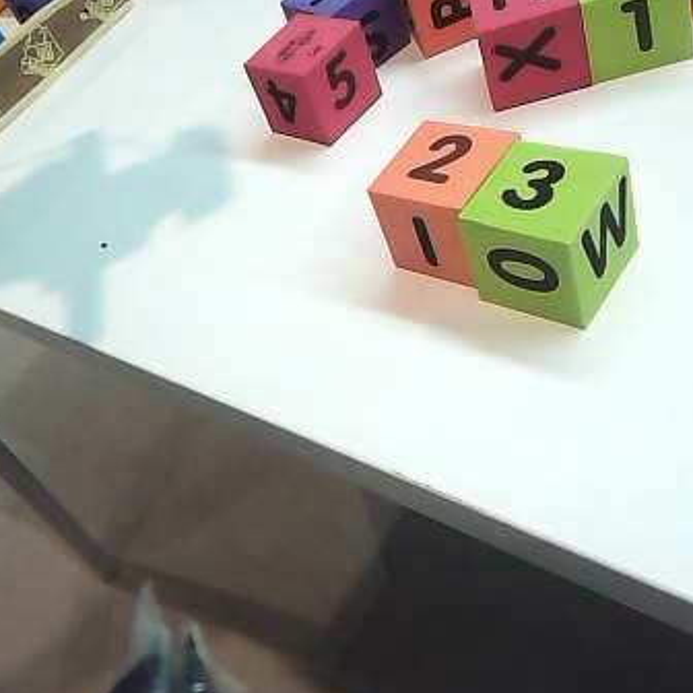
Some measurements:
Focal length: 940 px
How far left or right of the fingertips is the orange block at pixel column 446, row 161?
Right: 8.4 centimeters.
Depth to the lime green block at pixel column 547, row 223, please.
36.3 centimeters.
Does the TCP fall short of the orange block at pixel column 446, row 161 after 60 centimeters along its heading?
No.
The lime green block at pixel column 547, row 223 is on the left or the right of the end effector?
Right.
